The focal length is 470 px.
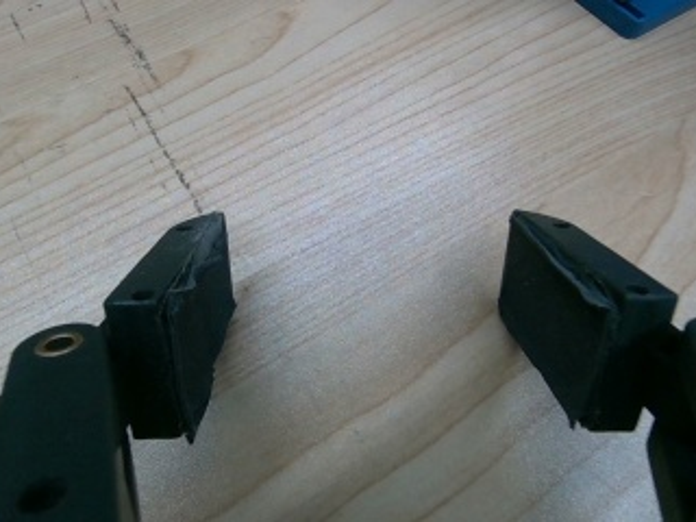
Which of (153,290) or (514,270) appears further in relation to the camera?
(514,270)

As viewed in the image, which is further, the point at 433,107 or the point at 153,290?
the point at 433,107

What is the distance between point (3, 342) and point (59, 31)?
10.0 centimetres

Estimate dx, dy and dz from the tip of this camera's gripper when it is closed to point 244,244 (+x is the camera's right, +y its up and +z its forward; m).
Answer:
(-0.027, -0.001, 0.006)

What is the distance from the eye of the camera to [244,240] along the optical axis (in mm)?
114

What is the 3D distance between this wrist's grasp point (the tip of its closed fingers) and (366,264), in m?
0.007

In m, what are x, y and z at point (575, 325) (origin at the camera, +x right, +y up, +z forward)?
(0.035, -0.010, 0.074)

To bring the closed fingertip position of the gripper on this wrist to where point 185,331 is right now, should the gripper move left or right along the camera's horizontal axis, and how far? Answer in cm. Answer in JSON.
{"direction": "left", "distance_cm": 2.7}

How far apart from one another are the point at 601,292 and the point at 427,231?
51 mm

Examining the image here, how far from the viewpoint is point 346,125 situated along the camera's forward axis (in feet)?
0.43

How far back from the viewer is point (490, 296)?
0.11 meters

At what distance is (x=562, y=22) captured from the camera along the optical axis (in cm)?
15.1

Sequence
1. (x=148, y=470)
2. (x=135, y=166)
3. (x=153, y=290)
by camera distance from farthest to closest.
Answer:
(x=135, y=166) → (x=148, y=470) → (x=153, y=290)

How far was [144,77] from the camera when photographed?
0.14 meters

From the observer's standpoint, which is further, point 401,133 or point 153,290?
point 401,133

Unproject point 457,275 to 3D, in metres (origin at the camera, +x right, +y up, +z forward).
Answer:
(0.026, -0.003, 0.112)

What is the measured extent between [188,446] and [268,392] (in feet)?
0.06

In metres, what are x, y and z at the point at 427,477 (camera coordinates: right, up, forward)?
(0.015, -0.042, 0.092)

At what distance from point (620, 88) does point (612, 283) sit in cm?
9.8

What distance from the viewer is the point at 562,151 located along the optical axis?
0.13 meters

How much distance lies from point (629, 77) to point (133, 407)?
0.16 m

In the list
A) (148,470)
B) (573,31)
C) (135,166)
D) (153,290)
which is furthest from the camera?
(573,31)

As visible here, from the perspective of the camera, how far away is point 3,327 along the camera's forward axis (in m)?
0.10

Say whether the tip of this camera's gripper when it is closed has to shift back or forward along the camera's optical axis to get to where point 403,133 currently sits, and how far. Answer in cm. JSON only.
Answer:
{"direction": "forward", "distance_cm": 2.2}

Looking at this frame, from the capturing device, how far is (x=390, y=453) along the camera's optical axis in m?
0.09

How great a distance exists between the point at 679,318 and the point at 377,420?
0.07m

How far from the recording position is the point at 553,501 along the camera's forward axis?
3.59 inches
